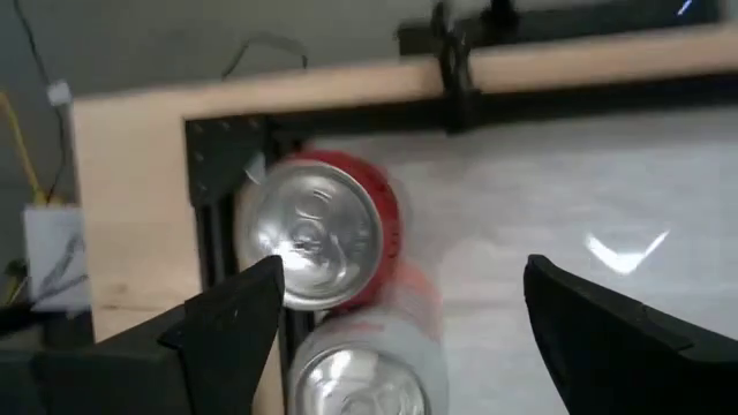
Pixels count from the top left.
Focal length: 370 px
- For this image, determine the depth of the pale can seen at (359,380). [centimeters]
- The camera is 14.4 centimeters from the pale can seen at (359,380).
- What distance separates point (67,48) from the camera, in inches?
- It's about 48.4 inches away.
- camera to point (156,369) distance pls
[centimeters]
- I'd estimate 5.2 centimeters.
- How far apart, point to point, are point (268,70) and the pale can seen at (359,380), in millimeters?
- It's about 1122 millimeters.
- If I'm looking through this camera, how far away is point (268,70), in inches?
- Maybe 43.7 inches.
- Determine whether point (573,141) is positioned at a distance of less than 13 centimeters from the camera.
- No.
